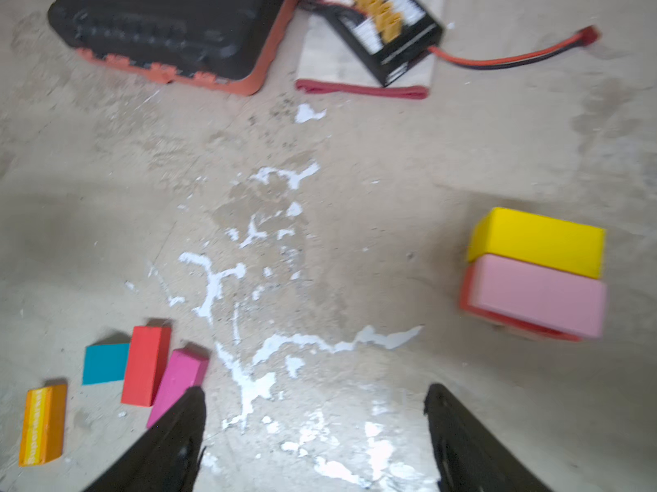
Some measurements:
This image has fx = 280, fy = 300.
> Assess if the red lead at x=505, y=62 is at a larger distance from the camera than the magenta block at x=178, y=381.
yes
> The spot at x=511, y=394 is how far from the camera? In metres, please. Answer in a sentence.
Along the camera's viewing axis, the spot at x=511, y=394 is 0.205m out.
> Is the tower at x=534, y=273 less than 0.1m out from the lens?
no
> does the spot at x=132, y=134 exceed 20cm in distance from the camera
yes
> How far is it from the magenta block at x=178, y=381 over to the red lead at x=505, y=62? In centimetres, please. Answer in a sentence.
Going straight from the magenta block at x=178, y=381 to the red lead at x=505, y=62 covers 38.7cm.
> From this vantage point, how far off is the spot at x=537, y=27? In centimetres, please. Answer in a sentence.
The camera sees the spot at x=537, y=27 at a depth of 27.0cm.
